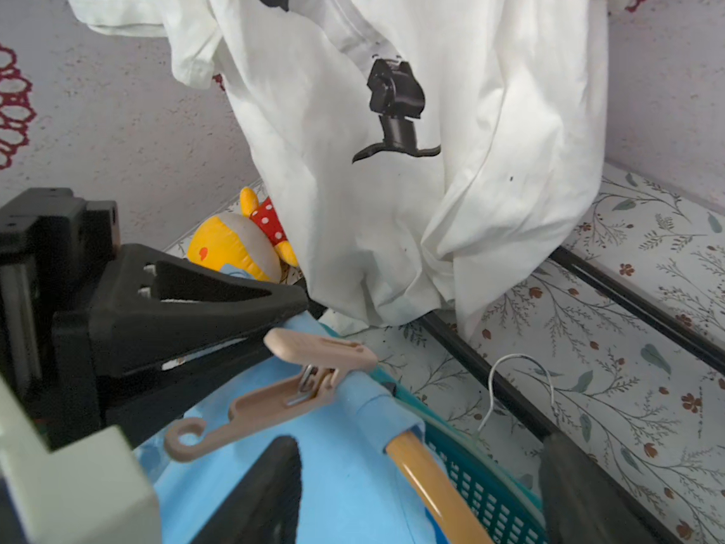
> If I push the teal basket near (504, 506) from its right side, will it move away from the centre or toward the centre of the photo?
toward the centre
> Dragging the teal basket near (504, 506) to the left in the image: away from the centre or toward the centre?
toward the centre
